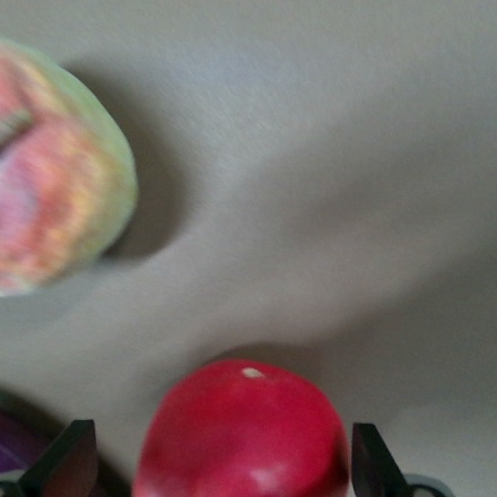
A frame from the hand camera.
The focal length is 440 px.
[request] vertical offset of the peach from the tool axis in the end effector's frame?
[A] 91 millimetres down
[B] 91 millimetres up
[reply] B
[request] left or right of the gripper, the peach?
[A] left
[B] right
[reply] A
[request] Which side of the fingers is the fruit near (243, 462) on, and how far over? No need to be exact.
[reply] 7 millimetres to the right
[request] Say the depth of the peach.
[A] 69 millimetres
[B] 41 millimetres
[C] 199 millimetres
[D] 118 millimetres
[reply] D
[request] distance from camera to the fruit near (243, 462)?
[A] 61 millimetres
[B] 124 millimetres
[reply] B
